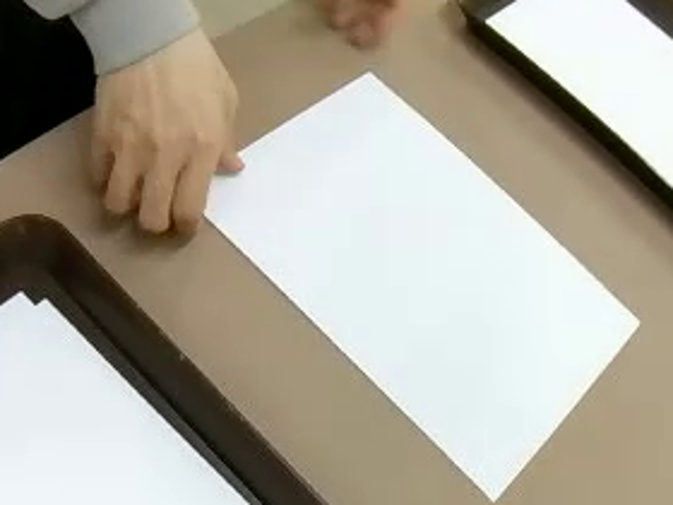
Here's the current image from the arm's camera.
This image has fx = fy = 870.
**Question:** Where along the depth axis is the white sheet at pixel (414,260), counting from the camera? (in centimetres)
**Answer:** 60.8 centimetres

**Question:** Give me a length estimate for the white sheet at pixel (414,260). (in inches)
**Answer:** 11.6 inches

